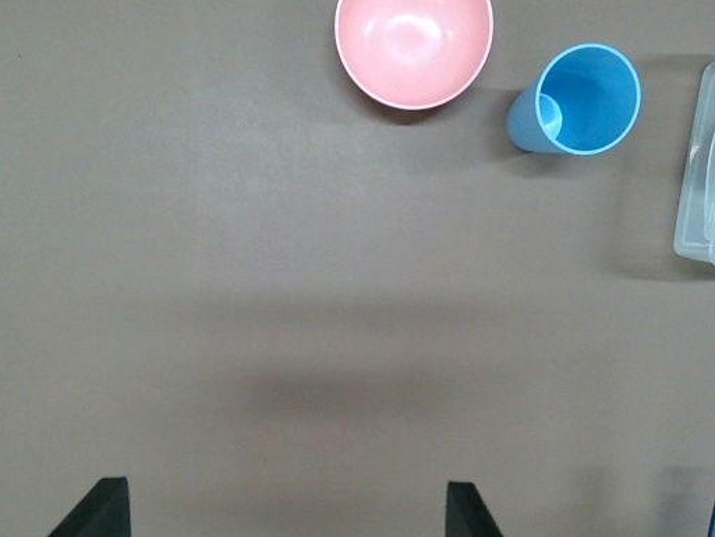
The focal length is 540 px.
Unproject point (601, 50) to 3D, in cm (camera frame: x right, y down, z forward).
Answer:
(18.6, -16.6, 43.0)

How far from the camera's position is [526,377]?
1.852ft

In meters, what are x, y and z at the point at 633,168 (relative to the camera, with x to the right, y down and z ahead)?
(0.271, -0.098, 0.550)

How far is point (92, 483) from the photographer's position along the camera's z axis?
540 millimetres

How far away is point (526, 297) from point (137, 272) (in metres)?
0.390

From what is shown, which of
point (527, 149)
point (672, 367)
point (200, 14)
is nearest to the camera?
point (200, 14)

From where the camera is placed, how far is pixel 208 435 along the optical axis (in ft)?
1.787

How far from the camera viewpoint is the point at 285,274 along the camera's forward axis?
0.533 meters

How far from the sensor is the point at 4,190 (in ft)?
1.650

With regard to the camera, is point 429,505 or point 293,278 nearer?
point 293,278

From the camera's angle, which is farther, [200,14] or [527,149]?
[527,149]

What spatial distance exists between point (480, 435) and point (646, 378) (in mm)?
184

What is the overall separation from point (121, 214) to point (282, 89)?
195 millimetres

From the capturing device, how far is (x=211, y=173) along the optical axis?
518mm

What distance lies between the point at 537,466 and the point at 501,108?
37.2 centimetres

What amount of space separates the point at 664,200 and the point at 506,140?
17.2 cm

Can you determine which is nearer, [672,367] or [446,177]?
[446,177]

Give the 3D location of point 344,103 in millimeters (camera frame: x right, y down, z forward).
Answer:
(-13, -156, 521)

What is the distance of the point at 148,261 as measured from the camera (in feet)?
1.709

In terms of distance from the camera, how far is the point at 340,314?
54.2 centimetres

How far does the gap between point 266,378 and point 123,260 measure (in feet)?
0.606

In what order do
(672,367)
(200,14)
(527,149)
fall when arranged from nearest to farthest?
(200,14), (527,149), (672,367)

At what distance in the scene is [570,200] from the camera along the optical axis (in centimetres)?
54.9
